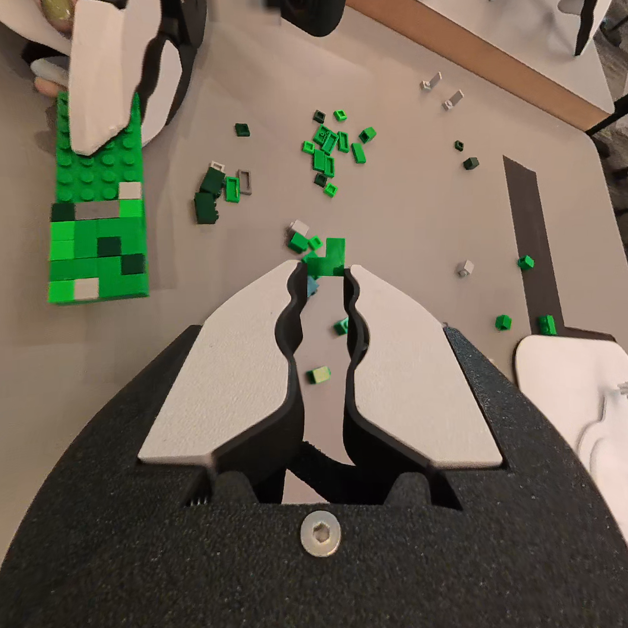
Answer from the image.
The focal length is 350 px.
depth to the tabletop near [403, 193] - 270 mm
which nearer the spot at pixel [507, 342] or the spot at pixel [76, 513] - the spot at pixel [76, 513]
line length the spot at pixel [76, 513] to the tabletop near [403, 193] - 271 mm
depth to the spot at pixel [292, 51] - 257 mm
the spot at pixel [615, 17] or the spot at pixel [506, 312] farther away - the spot at pixel [615, 17]
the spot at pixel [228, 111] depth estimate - 223 mm
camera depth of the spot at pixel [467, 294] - 272 mm
